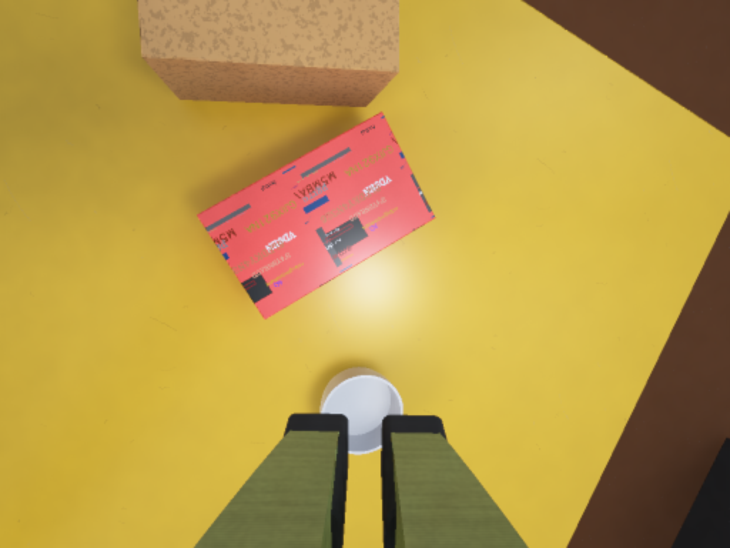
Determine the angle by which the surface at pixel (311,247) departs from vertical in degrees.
Approximately 90 deg
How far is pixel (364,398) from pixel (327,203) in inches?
Approximately 6.4 inches
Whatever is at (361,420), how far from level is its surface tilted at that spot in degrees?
Approximately 0 deg
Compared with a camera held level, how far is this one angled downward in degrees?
Approximately 75 deg
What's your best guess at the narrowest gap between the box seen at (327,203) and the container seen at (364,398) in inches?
Approximately 2.9 inches
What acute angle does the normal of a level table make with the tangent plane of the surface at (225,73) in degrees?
Approximately 0 deg
